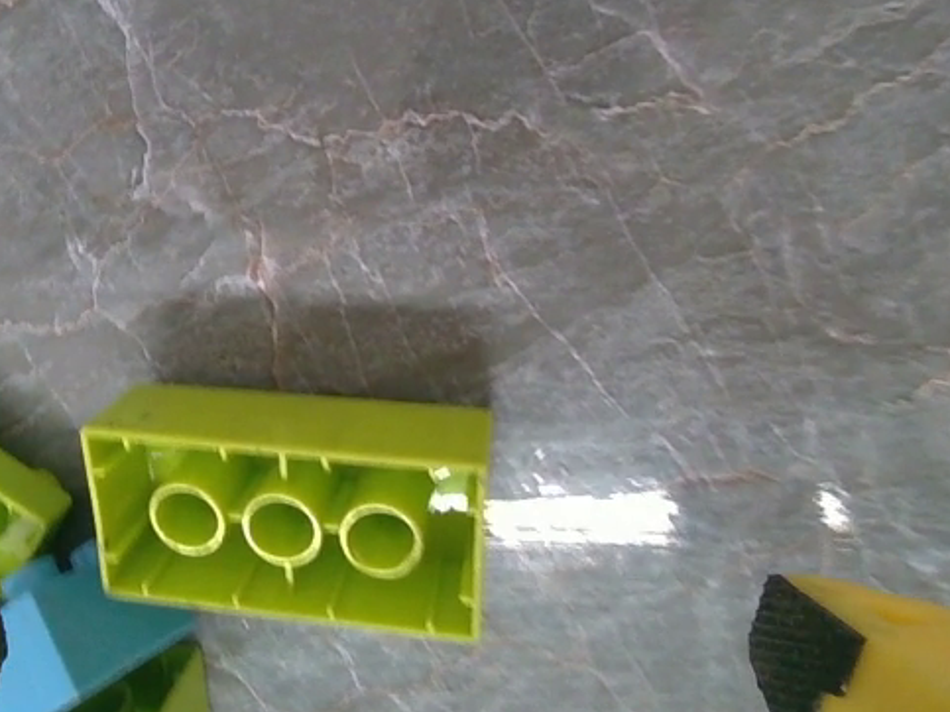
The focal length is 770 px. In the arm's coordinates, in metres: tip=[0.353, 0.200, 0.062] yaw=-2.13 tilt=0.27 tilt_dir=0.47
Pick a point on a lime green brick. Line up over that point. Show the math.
Lime green brick: at (296, 534)
Where the gripper would land: (412, 501)
Error right in the picture ≈ -0.020 m
Error up in the picture ≈ -0.010 m
Picture right, in the arm's axes = (cos(yaw), sin(yaw)) = (cos(-2.13), sin(-2.13)) = (-0.531, -0.848)
Picture up, in the arm's axes = (-sin(yaw), cos(yaw)) = (0.848, -0.531)
Move = error right × picture right + error up × picture up = -0.020 × (-0.531, -0.848) + (-0.010) × (0.848, -0.531) = (0.002, 0.022) m
Goal = tip + move = (0.353, 0.200) + (0.002, 0.022) = (0.355, 0.222) m
Length of the move = √(0.002² + 0.022²) = 0.022 m
Already lined up (within 0.02 m)? 0.022 ≥ 0.02, so no
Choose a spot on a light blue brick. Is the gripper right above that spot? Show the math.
Light blue brick: at (89, 632)
Where the gripper would land: (412, 501)
Error right in the picture ≈ -0.055 m
Error up in the picture ≈ -0.030 m
Picture right, in the arm's axes = (cos(yaw), sin(yaw)) = (cos(-2.13), sin(-2.13)) = (-0.531, -0.848)
Picture up, in the arm's axes = (-sin(yaw), cos(yaw)) = (0.848, -0.531)
Move = error right × picture right + error up × picture up = -0.055 × (-0.531, -0.848) + (-0.030) × (0.848, -0.531) = (0.004, 0.063) m
Goal = tip + move = (0.353, 0.200) + (0.004, 0.063) = (0.357, 0.263) m
Length of the move = √(0.004² + 0.063²) = 0.063 m
Lined up (within 0.02 m)? 0.063 ≥ 0.02, so no
